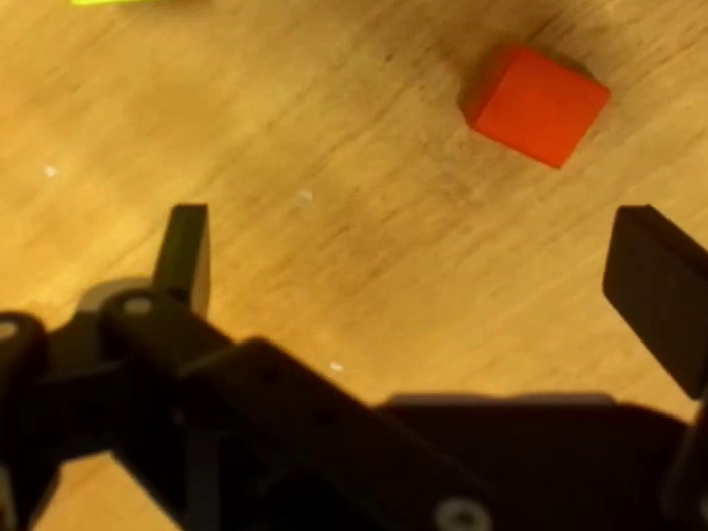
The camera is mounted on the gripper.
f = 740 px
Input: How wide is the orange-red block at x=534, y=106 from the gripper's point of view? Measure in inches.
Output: It measures about 1.4 in.
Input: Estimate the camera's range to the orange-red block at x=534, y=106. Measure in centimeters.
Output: Looks like 22.2 cm.
